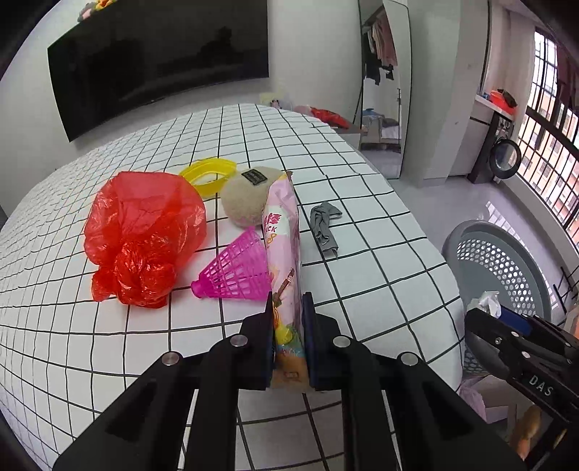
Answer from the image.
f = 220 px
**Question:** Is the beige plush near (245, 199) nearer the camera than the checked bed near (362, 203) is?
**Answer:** Yep.

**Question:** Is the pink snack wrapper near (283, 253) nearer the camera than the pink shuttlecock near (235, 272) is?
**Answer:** Yep.

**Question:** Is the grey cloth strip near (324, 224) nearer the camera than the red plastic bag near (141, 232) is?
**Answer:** Nope.

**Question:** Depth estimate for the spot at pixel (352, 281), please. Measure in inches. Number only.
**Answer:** 7.1

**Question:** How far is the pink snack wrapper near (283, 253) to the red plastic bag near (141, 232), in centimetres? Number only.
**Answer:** 12.5

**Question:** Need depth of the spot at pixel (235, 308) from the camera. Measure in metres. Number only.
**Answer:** 0.165

